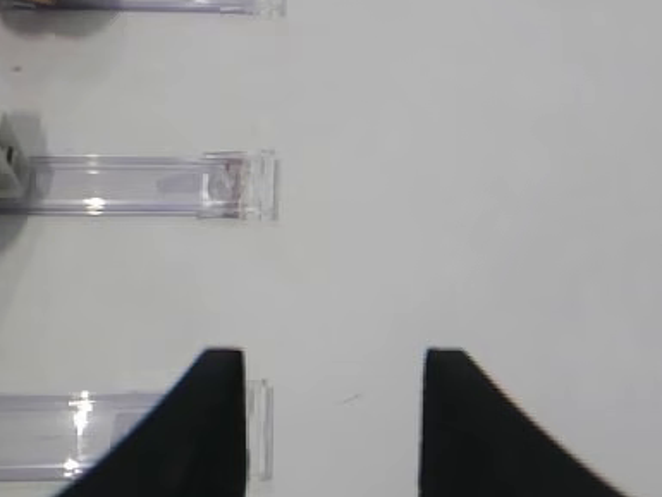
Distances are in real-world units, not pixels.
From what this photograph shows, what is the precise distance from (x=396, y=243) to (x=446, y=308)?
41mm

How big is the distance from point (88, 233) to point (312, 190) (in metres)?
0.107

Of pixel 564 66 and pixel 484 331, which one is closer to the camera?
pixel 484 331

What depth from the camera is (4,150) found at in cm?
38.4

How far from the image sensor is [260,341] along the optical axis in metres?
0.361

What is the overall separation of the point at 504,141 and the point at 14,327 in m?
0.253

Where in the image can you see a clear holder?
(150, 181)

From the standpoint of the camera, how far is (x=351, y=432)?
33.8 cm

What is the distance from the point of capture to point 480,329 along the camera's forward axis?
1.210ft

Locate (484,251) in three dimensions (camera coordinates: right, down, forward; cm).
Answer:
(7.2, 0.2, 39.3)

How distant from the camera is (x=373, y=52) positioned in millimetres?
471

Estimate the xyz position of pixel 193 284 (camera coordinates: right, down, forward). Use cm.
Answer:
(-6.2, 1.6, 37.6)

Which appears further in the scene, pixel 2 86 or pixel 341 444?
pixel 2 86

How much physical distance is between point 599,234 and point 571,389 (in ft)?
0.281

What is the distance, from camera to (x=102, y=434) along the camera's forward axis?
0.334 meters

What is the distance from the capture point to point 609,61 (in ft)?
1.551

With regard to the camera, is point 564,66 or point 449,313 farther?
point 564,66

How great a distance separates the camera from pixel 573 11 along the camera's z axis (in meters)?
0.498
